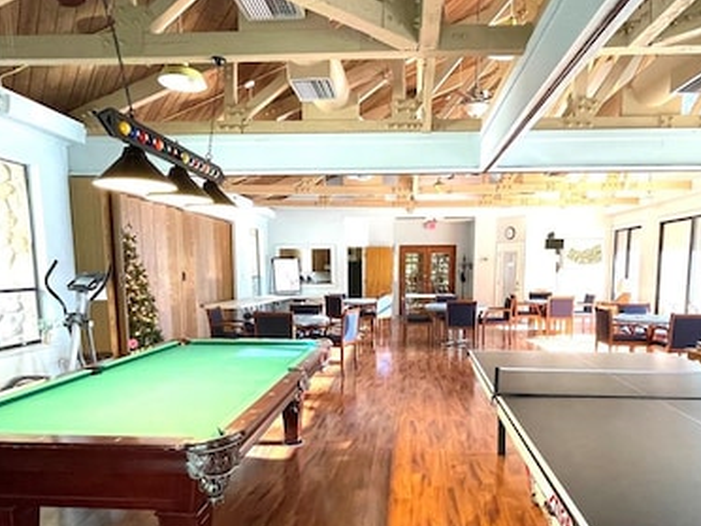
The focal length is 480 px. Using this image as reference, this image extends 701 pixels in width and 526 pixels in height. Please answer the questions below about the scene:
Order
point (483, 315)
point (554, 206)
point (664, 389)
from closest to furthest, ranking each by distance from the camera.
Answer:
point (664, 389)
point (483, 315)
point (554, 206)

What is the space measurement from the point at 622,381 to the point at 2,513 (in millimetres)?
3118

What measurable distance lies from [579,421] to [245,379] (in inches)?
69.6

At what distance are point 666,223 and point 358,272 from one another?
694 cm

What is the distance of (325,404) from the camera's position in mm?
4870

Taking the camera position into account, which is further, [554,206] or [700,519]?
[554,206]

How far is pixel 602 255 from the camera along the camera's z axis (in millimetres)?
11928

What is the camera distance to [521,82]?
3392 mm

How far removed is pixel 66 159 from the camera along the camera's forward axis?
5.38 meters

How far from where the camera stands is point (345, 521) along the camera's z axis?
2.53m

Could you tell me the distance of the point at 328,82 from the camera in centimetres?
432

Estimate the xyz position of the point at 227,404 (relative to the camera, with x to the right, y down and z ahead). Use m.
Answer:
(-0.58, 0.69, 2.24)

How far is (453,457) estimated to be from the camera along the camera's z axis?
3.41m

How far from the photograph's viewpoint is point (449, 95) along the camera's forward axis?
8.77 m

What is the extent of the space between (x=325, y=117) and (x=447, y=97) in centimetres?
431

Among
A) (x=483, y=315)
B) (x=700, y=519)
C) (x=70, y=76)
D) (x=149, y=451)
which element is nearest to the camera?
(x=700, y=519)

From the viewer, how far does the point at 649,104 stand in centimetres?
582

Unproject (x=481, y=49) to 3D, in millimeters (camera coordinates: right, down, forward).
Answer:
(867, -1341, 3288)

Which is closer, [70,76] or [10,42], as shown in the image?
[10,42]

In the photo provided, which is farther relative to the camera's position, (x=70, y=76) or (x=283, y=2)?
(x=70, y=76)

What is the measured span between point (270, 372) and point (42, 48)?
2.69 meters

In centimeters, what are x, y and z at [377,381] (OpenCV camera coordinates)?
(36, 152, 579)

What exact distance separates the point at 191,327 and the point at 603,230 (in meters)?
10.1
